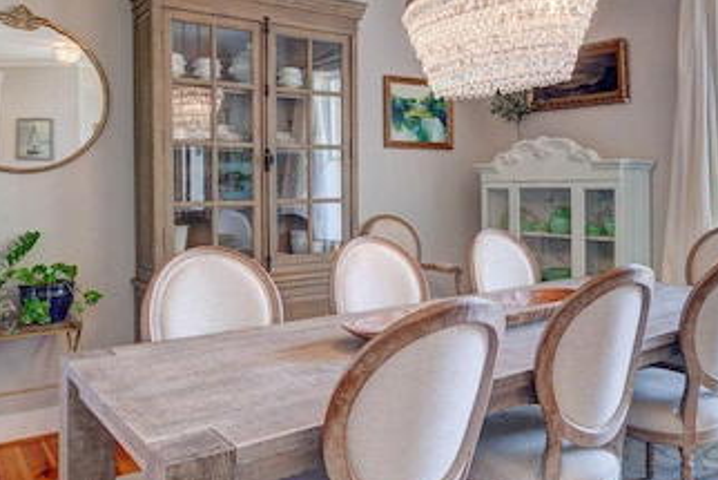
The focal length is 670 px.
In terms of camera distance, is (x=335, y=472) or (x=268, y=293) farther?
(x=268, y=293)

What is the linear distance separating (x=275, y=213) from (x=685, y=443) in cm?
234

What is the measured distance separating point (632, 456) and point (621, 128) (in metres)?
1.95

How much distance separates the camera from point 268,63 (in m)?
3.58

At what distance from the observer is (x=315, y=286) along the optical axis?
3787 millimetres

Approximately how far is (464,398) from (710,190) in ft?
7.96

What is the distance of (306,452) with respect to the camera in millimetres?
1400

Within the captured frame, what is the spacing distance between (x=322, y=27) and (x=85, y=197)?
57.2 inches

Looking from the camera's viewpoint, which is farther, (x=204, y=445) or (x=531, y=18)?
(x=531, y=18)

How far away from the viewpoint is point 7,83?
11.1ft

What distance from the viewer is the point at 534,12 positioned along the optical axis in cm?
194

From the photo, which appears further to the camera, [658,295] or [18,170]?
[18,170]

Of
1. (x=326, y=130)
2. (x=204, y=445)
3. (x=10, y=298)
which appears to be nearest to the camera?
(x=204, y=445)

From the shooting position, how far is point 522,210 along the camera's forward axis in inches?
163

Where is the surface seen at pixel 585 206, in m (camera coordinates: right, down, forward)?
(1.32, -0.19, 3.74)

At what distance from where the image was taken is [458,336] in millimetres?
1342

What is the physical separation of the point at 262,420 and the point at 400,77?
335 centimetres

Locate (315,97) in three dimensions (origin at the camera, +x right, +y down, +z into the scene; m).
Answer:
(-0.21, -0.79, 3.76)

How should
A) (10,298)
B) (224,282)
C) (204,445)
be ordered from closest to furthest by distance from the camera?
(204,445) → (224,282) → (10,298)

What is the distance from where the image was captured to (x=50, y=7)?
3423mm

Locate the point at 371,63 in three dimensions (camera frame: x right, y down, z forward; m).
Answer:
(0.10, -1.14, 4.34)

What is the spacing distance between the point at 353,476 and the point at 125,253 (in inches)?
102

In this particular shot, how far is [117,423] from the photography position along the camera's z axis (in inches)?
61.3
